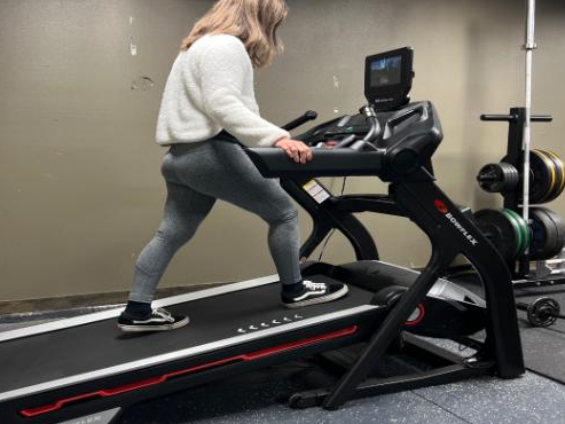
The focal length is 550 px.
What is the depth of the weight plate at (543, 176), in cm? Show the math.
Endpoints: (542, 150), (541, 203)
True span ≈ 34.6 cm
Apparent span = √((542 - 541)² + (203 - 150)²) = 53 px
Distance from the camera = focal length · true span / apparent span = 550 · 34.6 / 53 = 359.1 cm
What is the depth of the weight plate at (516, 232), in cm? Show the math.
Endpoints: (509, 209), (518, 256)
True span ≈ 28.8 cm
Apparent span = √((518 - 509)² + (256 - 209)²) = 48 px
Distance from the camera = focal length · true span / apparent span = 550 · 28.8 / 48 = 330.0 cm
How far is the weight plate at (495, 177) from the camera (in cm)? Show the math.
Endpoints: (475, 177), (519, 177)
True span ≈ 27.7 cm
Apparent span = 519 - 475 = 44 px
Distance from the camera = focal length · true span / apparent span = 550 · 27.7 / 44 = 346.2 cm
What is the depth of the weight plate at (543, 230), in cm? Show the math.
Endpoints: (543, 207), (543, 260)
True span ≈ 33.7 cm
Apparent span = 260 - 207 = 53 px
Distance from the camera = focal length · true span / apparent span = 550 · 33.7 / 53 = 349.7 cm
